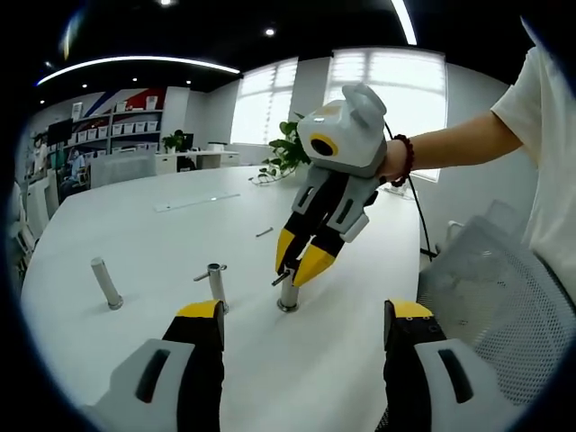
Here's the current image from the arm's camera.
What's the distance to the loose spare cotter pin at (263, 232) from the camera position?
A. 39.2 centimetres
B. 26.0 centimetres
A
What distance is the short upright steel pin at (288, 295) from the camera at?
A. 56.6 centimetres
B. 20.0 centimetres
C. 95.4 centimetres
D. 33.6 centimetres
B
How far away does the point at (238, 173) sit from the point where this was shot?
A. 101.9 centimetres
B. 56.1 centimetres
A
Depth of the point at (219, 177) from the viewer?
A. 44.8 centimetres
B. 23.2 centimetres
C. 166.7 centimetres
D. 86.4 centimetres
D
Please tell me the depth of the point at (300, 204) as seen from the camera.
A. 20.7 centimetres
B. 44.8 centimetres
A
